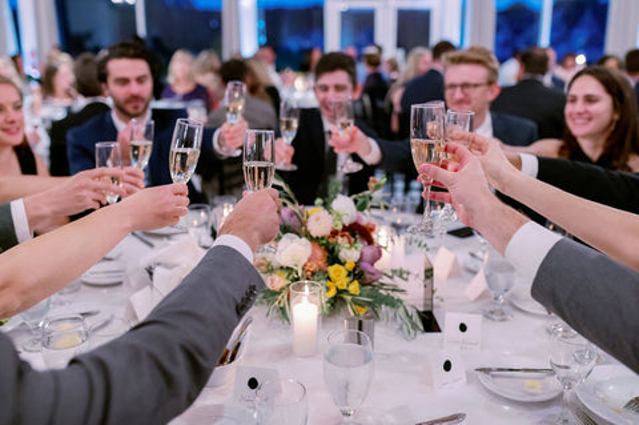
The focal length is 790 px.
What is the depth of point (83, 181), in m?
1.732
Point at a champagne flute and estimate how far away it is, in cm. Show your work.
Location: (426, 152)
Endpoints: (424, 235), (427, 103)
Size in pixels = √((427 − 424)² + (235 − 103)²) = 132 px
True size ≈ 26.0 cm
Depth = focal length × true size ÷ size in pixels = 790 × 26.0 ÷ 132 = 155.6 cm
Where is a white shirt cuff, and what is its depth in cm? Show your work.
Location: (530, 251)
Endpoints: (522, 288), (538, 225)
Size in pixels = √((538 − 522)² + (288 − 225)²) = 65 px
True size ≈ 9.8 cm
Depth = focal length × true size ÷ size in pixels = 790 × 9.8 ÷ 65 = 119.1 cm
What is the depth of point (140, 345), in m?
1.038
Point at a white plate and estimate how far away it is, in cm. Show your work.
Location: (522, 385)
Endpoints: (479, 381), (561, 389)
Size in pixels = √((561 − 479)² + (389 − 381)²) = 82 px
True size ≈ 14.4 cm
Depth = focal length × true size ÷ size in pixels = 790 × 14.4 ÷ 82 = 138.7 cm
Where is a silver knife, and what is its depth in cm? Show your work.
Location: (515, 371)
Endpoints: (475, 369), (554, 371)
Size in pixels = √((554 − 475)² + (371 − 369)²) = 79 px
True size ≈ 14.3 cm
Depth = focal length × true size ÷ size in pixels = 790 × 14.3 ÷ 79 = 143.0 cm
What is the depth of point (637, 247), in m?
1.348
